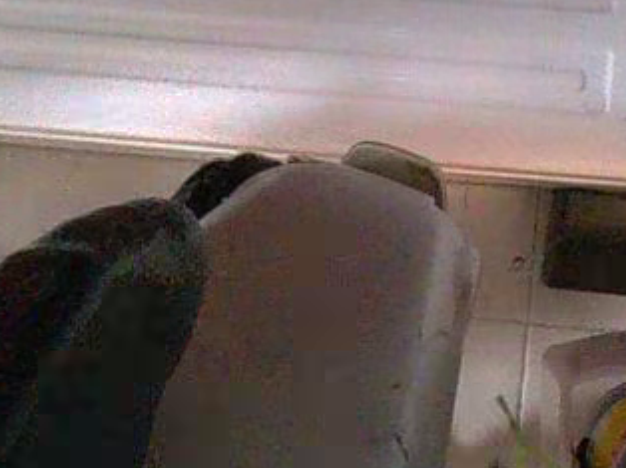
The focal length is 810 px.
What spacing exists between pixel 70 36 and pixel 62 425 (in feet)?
1.39

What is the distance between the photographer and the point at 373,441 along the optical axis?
0.11m

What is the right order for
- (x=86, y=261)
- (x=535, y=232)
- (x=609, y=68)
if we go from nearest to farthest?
1. (x=86, y=261)
2. (x=609, y=68)
3. (x=535, y=232)

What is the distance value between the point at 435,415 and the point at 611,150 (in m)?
0.34

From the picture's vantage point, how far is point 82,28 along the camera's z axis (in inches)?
18.02

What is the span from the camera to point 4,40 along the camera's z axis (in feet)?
1.53

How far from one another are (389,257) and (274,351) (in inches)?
1.34

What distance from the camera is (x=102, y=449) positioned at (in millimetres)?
79

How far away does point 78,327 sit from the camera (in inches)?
2.88

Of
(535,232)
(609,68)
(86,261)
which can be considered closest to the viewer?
(86,261)

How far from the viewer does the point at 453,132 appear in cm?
42.9

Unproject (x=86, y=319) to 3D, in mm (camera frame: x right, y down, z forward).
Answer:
(-19, 7, 74)

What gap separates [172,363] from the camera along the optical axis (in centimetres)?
9.8

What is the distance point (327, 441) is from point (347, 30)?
35.5 centimetres

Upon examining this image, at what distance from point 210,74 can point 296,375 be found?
0.35 meters

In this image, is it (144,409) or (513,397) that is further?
(513,397)

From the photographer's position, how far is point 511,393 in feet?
1.86

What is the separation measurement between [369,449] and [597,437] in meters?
0.27

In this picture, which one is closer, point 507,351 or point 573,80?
point 573,80

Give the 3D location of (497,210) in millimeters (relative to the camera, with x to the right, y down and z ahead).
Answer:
(123, -16, 529)

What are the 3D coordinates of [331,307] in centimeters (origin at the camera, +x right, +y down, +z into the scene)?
(0.3, 1.1, 12.6)

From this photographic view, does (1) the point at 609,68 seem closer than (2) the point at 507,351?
Yes

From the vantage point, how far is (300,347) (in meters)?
0.12
